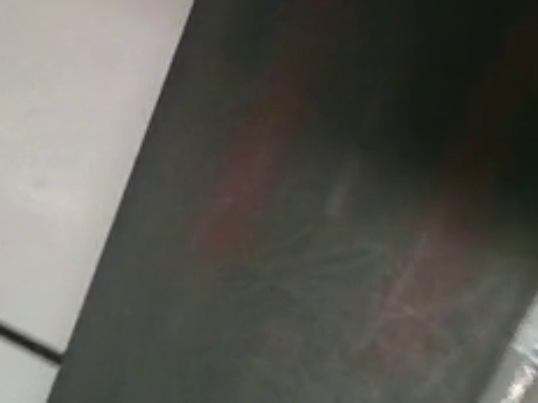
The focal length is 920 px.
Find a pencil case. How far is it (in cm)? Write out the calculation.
Location: (385, 250)
Edges: (129, 182), (518, 325)
Span in the image = sqrt((518 - 129)^2 + (325 - 182)^2) = 414 px
True span: about 7.0 cm
Distance = focal length * true span / span in the image = 920 * 7.0 / 414 = 15.6 cm
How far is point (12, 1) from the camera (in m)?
0.204
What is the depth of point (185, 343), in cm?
16.7
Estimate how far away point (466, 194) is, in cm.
14.3
